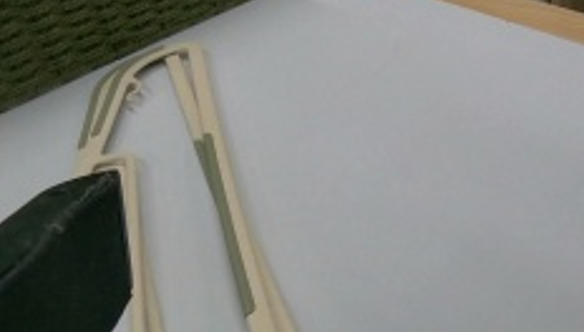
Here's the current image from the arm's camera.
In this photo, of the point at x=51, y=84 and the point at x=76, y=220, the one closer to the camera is the point at x=76, y=220.
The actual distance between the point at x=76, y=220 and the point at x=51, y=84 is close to 40.1 centimeters.
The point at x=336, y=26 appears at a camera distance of 48.2 centimeters.
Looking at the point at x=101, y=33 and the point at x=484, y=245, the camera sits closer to the point at x=484, y=245.
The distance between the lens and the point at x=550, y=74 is 39.4 centimeters.
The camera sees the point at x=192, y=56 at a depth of 44.8 centimeters.
